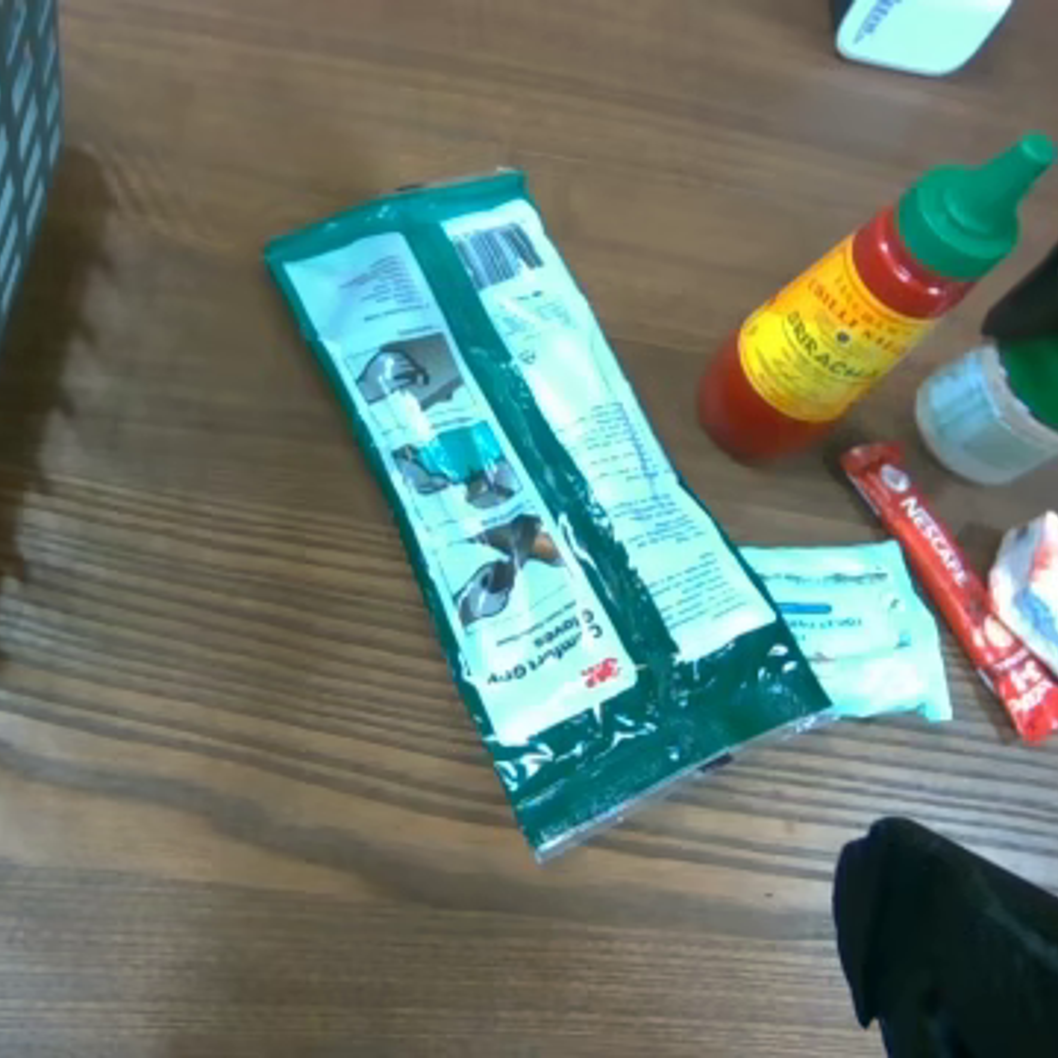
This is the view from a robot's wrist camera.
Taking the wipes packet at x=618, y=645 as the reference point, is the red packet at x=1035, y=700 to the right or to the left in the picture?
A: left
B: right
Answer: B
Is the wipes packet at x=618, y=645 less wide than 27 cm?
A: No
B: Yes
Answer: B
